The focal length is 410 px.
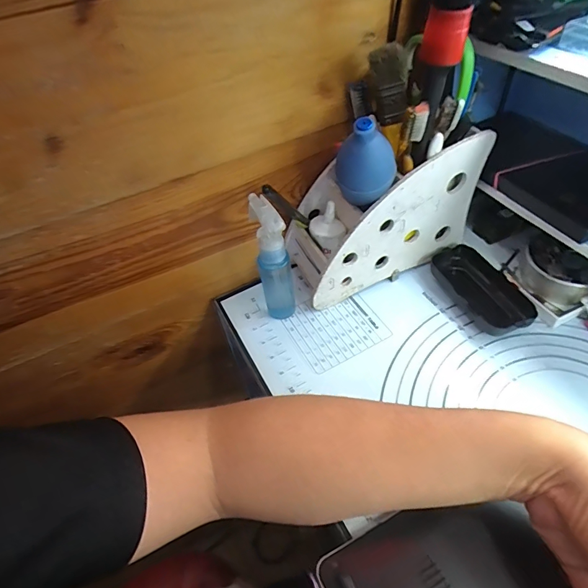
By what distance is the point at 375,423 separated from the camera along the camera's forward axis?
26.6 centimetres

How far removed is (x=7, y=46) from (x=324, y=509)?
0.347 metres

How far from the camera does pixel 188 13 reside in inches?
10.81

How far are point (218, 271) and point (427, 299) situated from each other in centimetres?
22.3

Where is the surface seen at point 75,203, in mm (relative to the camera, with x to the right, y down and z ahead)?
(-171, -71, 322)

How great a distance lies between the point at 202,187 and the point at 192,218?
0.032 metres

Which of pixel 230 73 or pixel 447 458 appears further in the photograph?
pixel 230 73

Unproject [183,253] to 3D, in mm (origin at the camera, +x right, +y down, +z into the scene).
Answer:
(-108, -39, 400)

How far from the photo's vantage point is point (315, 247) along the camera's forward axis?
40.5cm

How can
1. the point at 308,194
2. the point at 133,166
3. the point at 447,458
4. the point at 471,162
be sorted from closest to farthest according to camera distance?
the point at 447,458 → the point at 133,166 → the point at 471,162 → the point at 308,194

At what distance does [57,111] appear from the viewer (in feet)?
0.897

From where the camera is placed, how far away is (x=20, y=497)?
20.8 cm

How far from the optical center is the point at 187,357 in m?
0.508

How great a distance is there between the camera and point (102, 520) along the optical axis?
0.231 m

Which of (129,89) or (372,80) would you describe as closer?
(129,89)

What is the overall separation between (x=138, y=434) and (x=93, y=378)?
0.220 meters

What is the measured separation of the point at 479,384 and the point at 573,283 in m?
0.134

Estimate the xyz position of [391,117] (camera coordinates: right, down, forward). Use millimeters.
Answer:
(84, -153, 354)

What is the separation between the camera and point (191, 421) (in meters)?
0.301

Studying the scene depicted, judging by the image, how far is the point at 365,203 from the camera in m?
0.365

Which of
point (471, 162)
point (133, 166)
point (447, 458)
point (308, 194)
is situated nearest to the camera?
point (447, 458)

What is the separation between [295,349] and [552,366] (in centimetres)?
23.2

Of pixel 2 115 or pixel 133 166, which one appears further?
pixel 133 166
